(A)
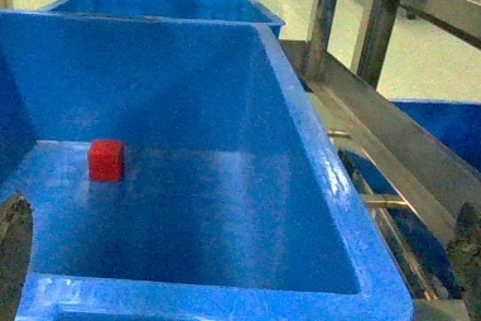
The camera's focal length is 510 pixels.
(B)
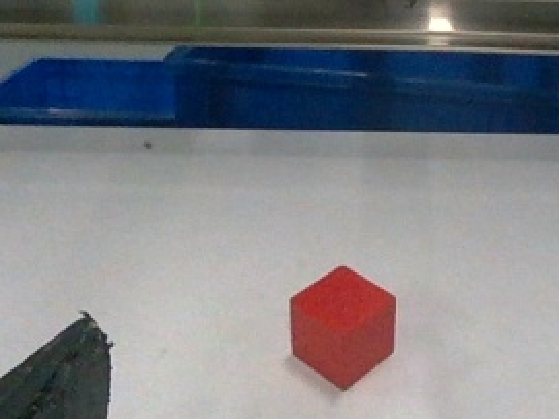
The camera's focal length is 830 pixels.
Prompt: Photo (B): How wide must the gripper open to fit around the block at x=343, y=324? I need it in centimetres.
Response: 5.2 cm.

